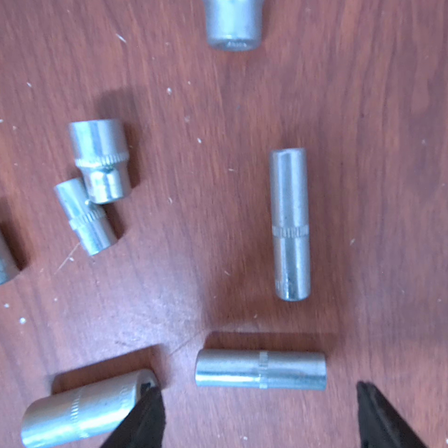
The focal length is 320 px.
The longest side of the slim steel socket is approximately 4.6 cm.
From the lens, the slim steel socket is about 10.9 cm away.
